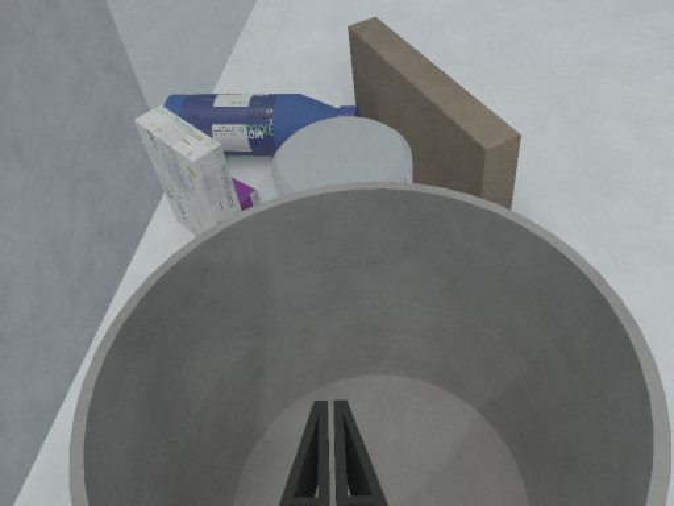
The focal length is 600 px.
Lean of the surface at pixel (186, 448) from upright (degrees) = 12
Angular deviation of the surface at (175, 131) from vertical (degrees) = 90
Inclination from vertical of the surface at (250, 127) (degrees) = 32
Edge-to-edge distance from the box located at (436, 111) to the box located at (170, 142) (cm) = 13
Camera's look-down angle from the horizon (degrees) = 47
